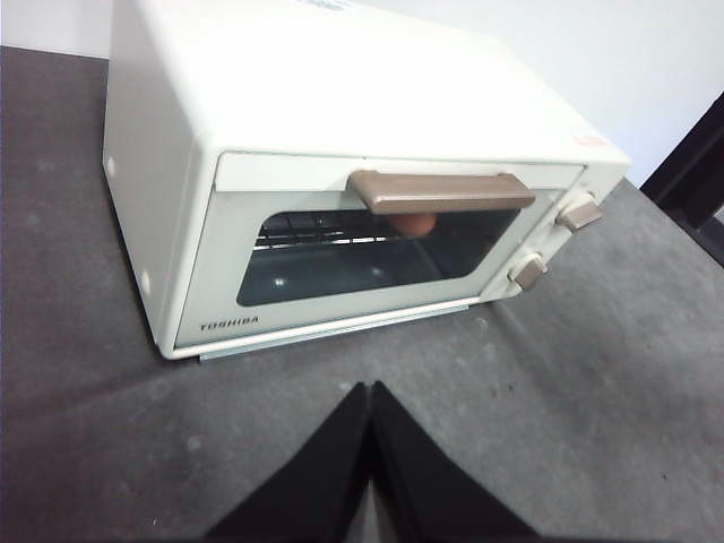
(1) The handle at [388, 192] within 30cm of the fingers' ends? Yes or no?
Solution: yes
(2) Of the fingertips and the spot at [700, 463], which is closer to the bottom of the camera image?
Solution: the spot at [700, 463]
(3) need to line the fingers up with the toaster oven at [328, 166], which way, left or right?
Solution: left
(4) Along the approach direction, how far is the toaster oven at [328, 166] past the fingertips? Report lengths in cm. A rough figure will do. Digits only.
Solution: 17
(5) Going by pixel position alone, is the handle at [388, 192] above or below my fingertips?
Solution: above
